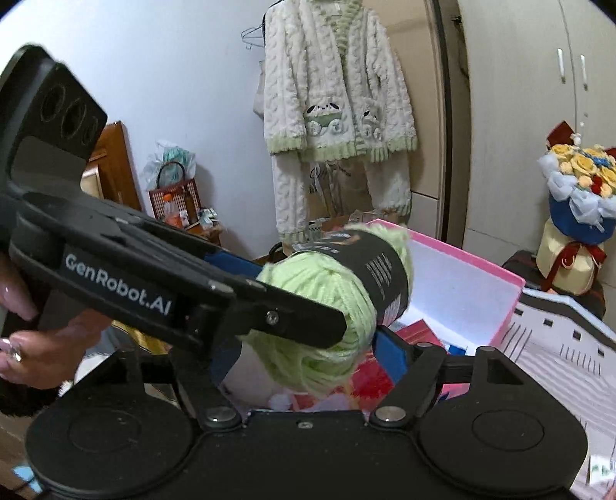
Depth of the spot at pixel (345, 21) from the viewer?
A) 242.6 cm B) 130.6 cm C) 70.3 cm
C) 70.3 cm
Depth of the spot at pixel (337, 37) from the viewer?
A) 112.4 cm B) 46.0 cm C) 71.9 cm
C) 71.9 cm
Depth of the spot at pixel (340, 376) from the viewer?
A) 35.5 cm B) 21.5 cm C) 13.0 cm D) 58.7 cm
C) 13.0 cm
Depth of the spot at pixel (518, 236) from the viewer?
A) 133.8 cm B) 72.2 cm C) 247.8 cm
B) 72.2 cm
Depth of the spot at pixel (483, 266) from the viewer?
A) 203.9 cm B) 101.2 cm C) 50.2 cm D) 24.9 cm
D) 24.9 cm
